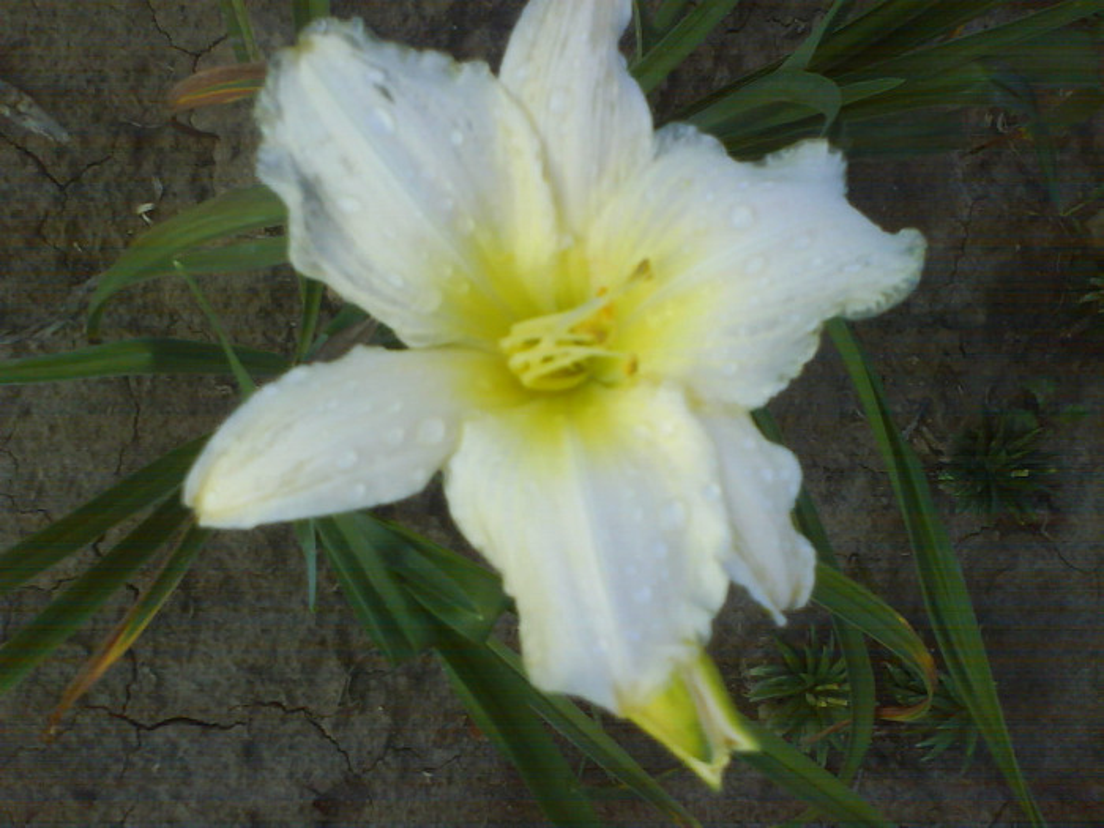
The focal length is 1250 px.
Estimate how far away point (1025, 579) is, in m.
0.52
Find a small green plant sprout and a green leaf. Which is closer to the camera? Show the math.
Small green plant sprout: pixel (803, 696), depth ≈ 47.1 cm
Green leaf: pixel (936, 568), depth ≈ 32.4 cm
Compare the depths: 32.4 < 47.1
Answer: green leaf
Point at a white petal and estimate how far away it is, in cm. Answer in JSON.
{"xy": [596, 533], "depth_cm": 23.0}
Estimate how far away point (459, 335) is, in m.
0.25
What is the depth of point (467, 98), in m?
0.24
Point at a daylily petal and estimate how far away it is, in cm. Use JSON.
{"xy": [339, 436], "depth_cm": 23.1}
